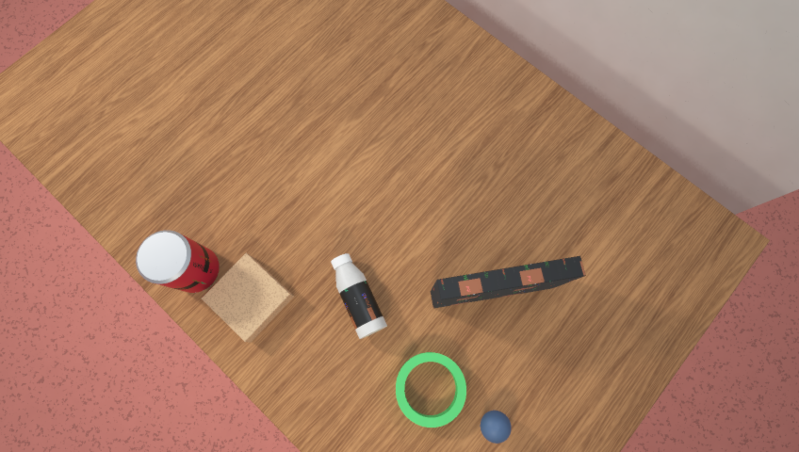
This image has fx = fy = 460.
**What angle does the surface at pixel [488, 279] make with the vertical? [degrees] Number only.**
90

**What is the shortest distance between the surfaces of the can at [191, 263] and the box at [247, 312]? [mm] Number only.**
13

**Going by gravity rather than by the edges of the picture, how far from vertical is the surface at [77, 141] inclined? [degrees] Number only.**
90

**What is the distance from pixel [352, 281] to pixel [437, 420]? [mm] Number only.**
230

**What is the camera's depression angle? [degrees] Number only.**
75

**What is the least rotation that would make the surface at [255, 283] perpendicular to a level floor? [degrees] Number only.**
90

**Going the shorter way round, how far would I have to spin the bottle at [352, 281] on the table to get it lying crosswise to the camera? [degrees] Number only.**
65

